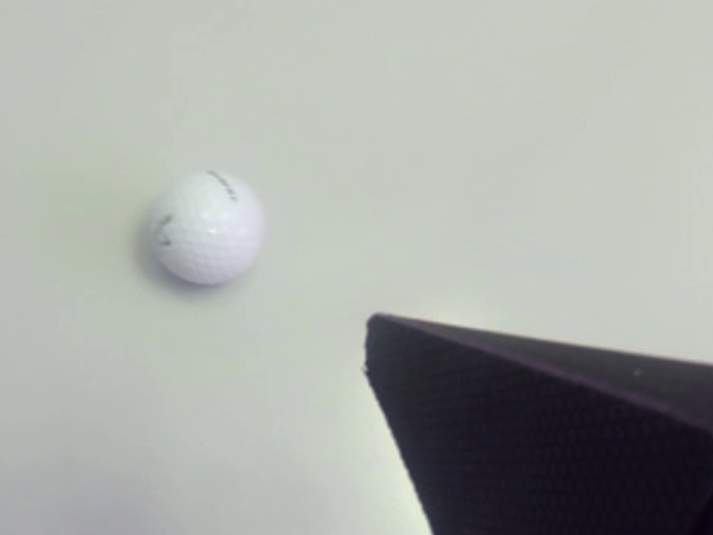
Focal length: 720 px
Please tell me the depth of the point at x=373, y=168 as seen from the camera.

~0.310 m

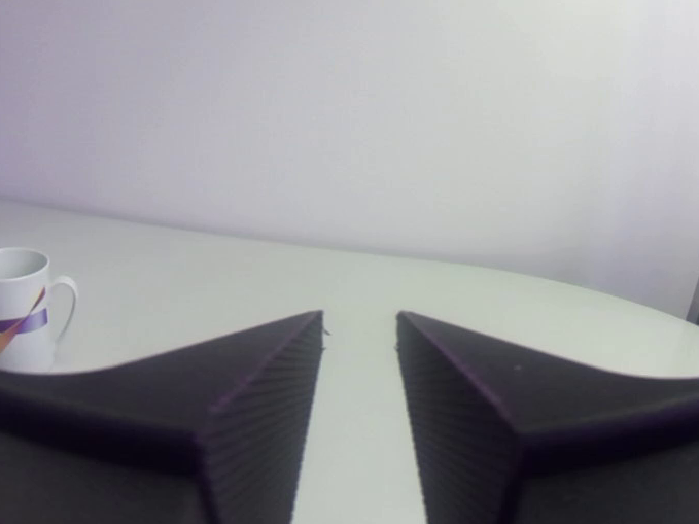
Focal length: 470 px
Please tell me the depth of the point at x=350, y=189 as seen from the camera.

~0.780 m

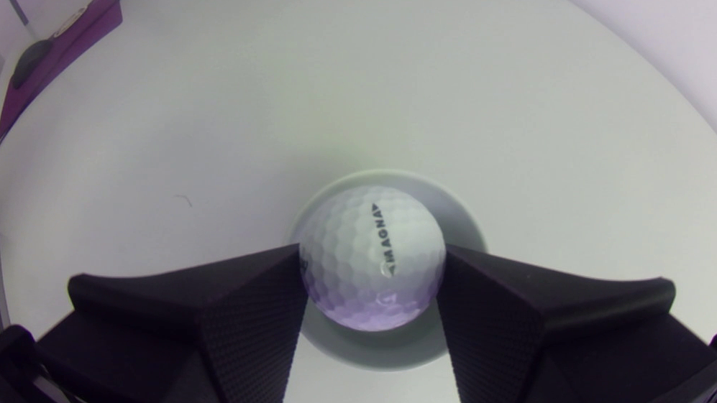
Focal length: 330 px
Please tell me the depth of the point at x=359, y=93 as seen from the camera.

~0.281 m

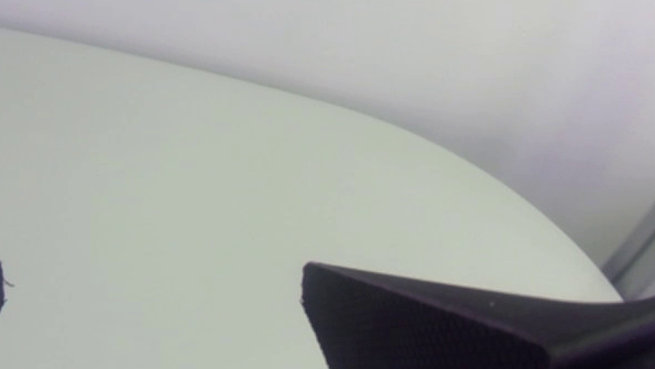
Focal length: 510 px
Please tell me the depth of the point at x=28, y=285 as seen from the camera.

~0.310 m

